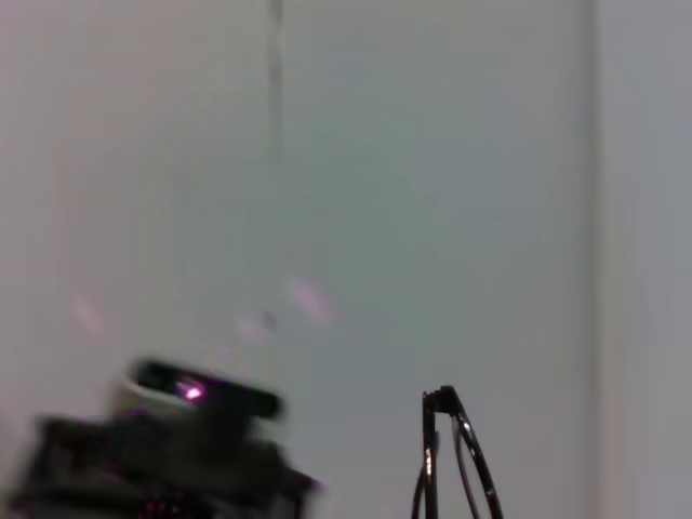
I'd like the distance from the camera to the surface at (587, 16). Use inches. roughly 24.7in
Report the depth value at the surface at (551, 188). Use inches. roughly 24.2in
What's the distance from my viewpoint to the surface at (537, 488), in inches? roughly 23.3in
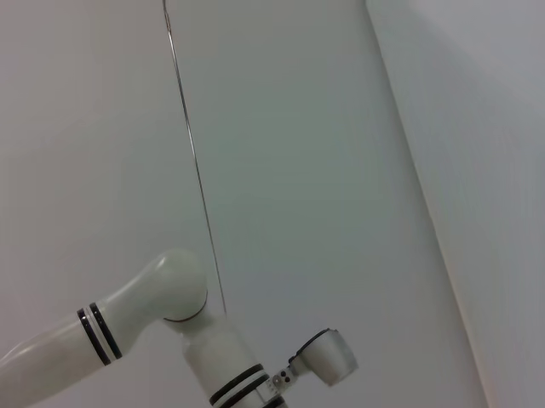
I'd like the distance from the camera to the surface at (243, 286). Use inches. roughly 31.5in
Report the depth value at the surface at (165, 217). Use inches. roughly 31.7in
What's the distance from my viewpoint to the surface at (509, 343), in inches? roughly 30.0in
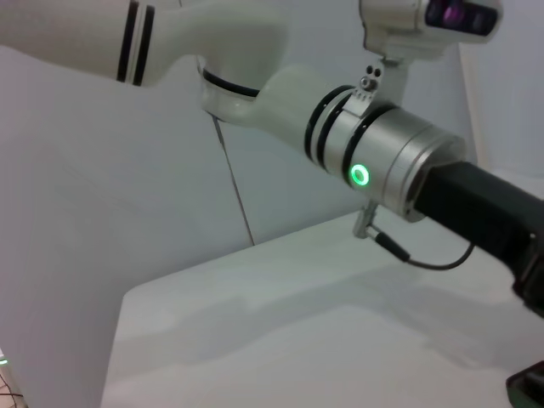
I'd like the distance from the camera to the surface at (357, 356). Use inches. roughly 19.0in
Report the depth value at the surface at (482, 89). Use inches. roughly 32.3in
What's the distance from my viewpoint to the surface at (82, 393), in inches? roughly 31.8in
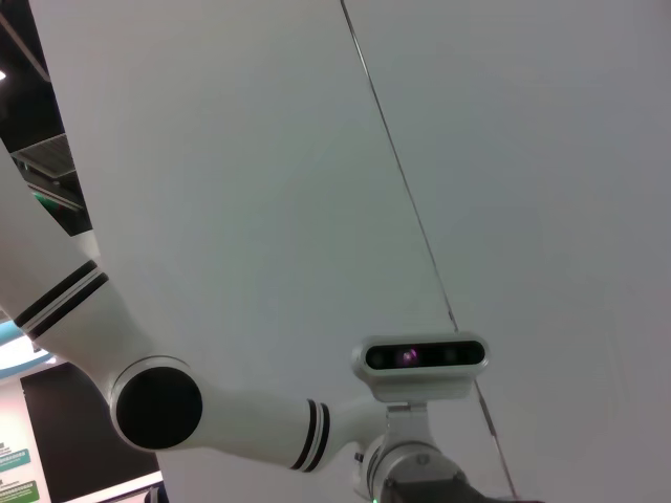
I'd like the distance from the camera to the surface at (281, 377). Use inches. roughly 29.3in
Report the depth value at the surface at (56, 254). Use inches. roughly 17.2in
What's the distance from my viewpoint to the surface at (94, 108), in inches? roughly 31.1in
